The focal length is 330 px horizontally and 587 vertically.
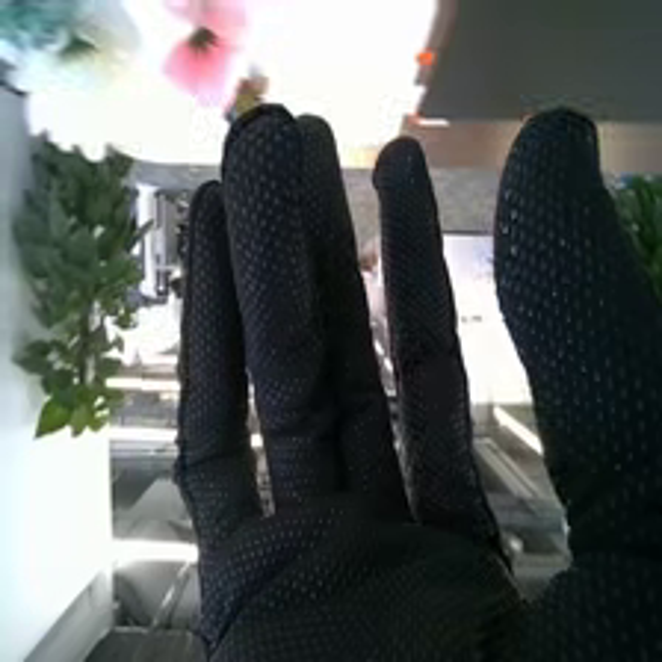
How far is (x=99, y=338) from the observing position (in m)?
2.773

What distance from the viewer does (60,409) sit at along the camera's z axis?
259.6 cm

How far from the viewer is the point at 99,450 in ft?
10.246

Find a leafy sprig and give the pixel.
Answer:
(75, 252)

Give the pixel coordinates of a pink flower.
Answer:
[208, 60]

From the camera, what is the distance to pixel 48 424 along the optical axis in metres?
2.558

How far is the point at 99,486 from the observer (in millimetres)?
3122

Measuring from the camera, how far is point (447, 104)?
0.876ft
